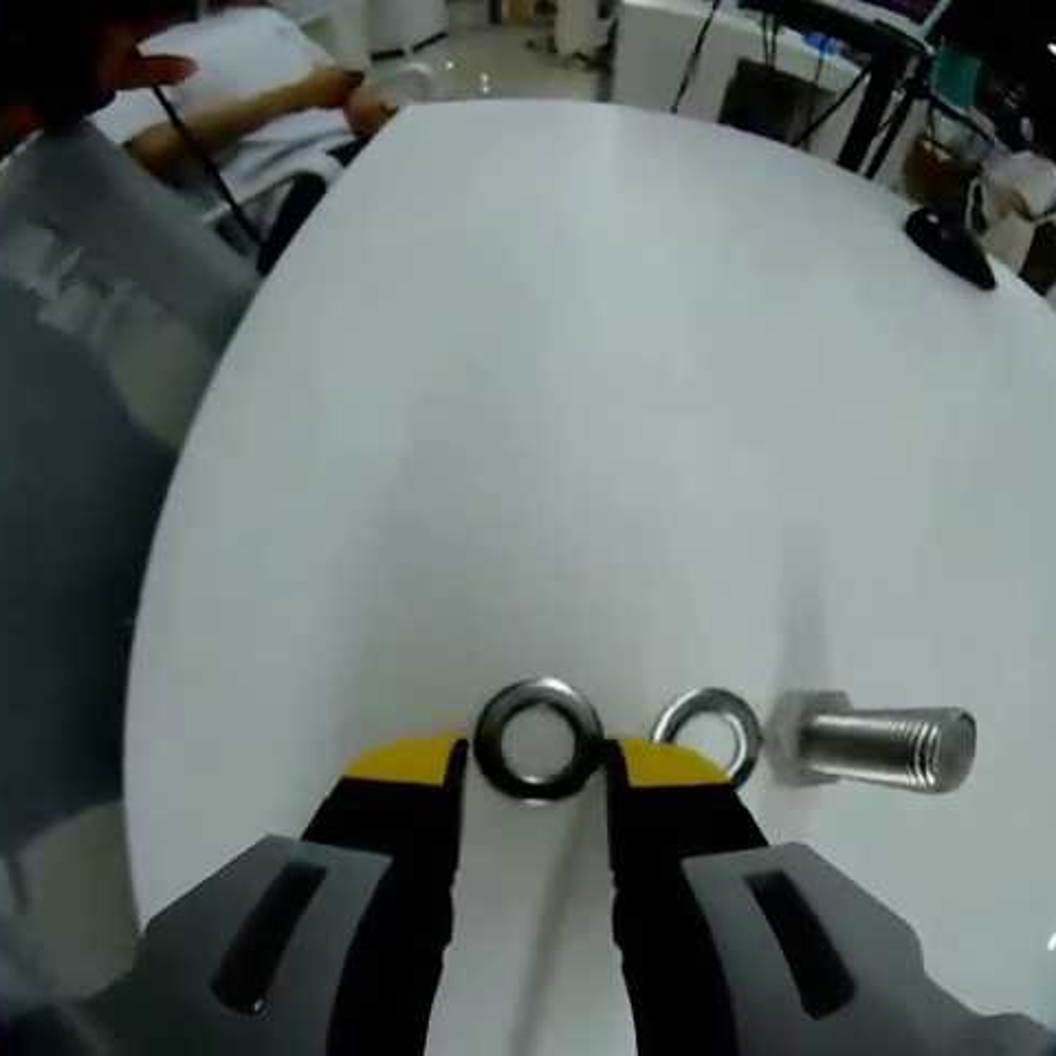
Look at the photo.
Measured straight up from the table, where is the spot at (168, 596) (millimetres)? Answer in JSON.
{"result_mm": 0}
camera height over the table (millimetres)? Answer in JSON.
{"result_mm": 133}
